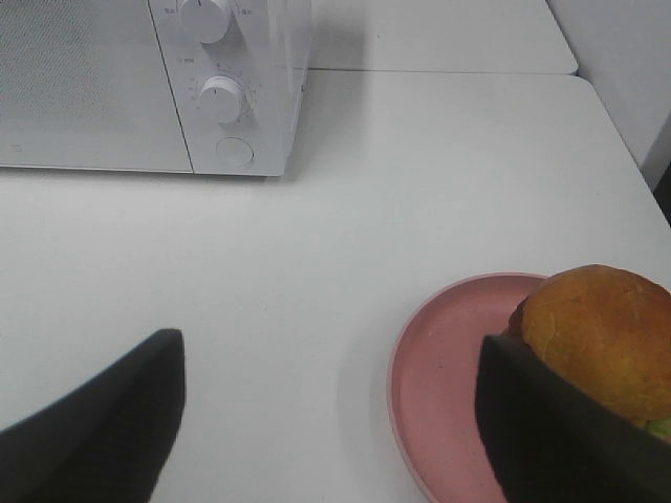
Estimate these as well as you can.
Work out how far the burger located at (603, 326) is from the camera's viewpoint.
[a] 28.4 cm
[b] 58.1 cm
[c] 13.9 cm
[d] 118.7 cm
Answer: [a] 28.4 cm
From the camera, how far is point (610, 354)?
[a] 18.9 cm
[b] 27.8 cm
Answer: [b] 27.8 cm
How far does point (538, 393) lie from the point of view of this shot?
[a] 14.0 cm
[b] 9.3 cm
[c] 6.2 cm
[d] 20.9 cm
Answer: [b] 9.3 cm
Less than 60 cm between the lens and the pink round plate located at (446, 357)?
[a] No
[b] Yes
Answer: [b] Yes
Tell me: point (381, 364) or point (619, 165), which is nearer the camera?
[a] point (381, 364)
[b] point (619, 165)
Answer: [a] point (381, 364)
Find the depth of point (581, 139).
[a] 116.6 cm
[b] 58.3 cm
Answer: [b] 58.3 cm
